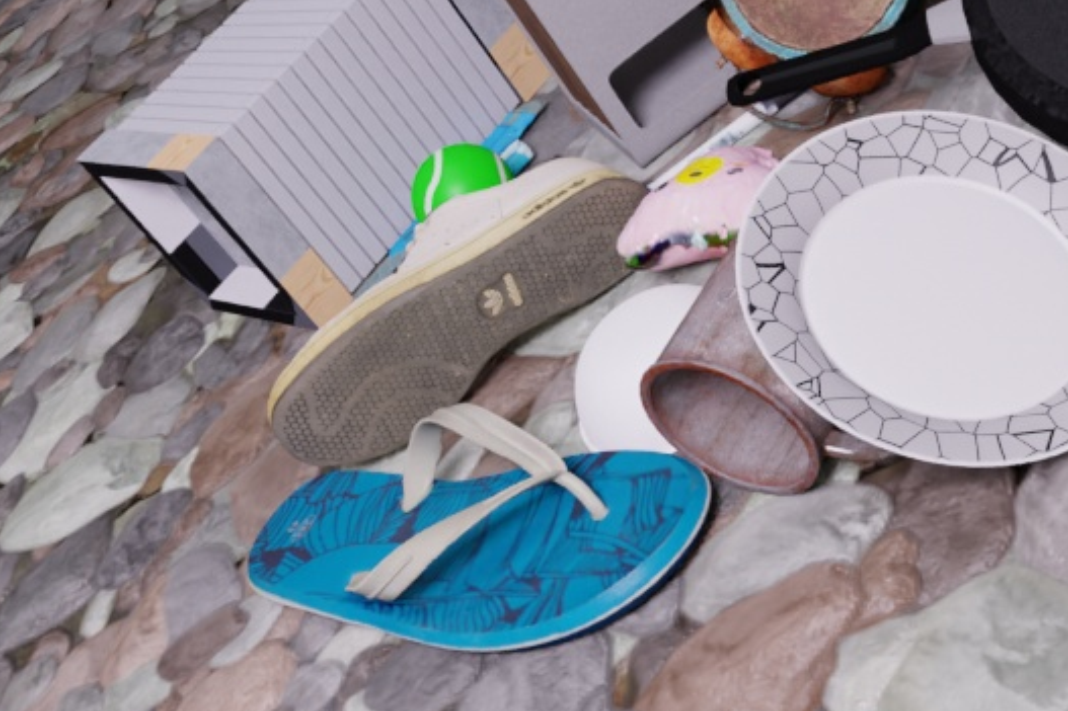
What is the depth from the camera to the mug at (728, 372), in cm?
84.9
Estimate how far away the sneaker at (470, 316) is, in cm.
104.2
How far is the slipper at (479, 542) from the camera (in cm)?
91.0
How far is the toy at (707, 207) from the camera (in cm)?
100.6
